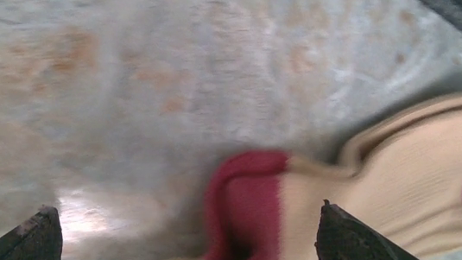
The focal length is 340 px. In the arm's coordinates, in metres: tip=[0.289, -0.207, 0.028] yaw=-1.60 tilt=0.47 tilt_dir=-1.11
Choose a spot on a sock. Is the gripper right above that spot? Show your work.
Sock: pixel (396, 178)
Where the gripper would land: (162, 189)
Gap right in the picture ≈ 0.109 m
Gap up in the picture ≈ -0.014 m, ignoring height (the point only appears above the landing spot because of the viewpoint)
Picture right, in the arm's axes = (cos(yaw), sin(yaw)) = (cos(-1.60), sin(-1.60)) = (-0.029, -1.000)
Picture up, in the arm's axes = (-sin(yaw), cos(yaw)) = (1.000, -0.029)
Move = gap right · picture right + gap up · picture up = 0.109 · (-0.029, -1.000) + (-0.014) · (1.000, -0.029) = (-0.017, -0.109) m
New position = tip + move = (0.289, -0.207) + (-0.017, -0.109) = (0.272, -0.316) m
Distance to move = √((-0.017)² + (-0.109)²) = 0.110 m
Lined up (within 0.02 m)? 0.110 ≥ 0.02, so no
